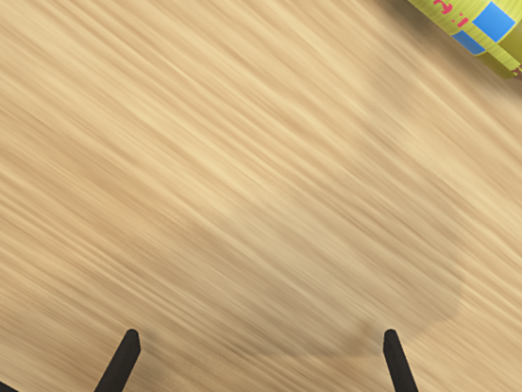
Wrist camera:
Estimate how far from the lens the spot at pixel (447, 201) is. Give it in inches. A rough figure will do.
6
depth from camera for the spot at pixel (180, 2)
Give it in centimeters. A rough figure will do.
13
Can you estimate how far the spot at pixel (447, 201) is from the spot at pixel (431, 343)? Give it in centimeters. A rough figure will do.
6
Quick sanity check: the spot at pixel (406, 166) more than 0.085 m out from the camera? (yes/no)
Yes
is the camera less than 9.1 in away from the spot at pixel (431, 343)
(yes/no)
Yes
